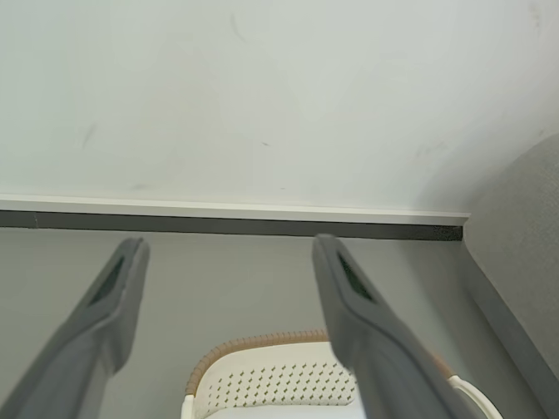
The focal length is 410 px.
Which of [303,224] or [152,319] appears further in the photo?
[303,224]

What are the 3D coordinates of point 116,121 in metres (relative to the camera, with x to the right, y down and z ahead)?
(-0.248, -0.134, 0.591)

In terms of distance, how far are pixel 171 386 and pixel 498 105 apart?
0.67 metres

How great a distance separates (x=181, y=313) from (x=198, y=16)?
42.8 cm

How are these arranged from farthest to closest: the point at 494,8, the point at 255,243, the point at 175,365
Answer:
the point at 255,243
the point at 494,8
the point at 175,365

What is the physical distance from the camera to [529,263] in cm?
59.5

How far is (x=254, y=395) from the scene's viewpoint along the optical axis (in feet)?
1.57

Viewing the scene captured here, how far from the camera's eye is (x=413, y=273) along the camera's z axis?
2.629 ft

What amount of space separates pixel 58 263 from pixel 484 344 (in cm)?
71.3

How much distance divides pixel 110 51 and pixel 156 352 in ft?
1.39

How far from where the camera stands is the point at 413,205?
0.83 meters

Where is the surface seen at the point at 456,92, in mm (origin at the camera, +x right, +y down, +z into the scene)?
(275, -184, 683)

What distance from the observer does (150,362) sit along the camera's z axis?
1.765 ft

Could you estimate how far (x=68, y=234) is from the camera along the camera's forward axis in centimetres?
67.9

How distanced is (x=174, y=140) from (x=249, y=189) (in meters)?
0.16

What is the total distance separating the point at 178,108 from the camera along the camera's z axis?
1.967 ft

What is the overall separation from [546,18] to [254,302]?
23.72 inches

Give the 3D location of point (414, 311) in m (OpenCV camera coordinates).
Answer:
(0.228, 0.175, 0.727)

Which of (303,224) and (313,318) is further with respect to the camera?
(303,224)

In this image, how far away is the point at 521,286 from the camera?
0.61 meters

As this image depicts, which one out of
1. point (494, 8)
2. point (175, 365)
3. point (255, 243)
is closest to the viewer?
point (175, 365)

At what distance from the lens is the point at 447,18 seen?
60.1 centimetres
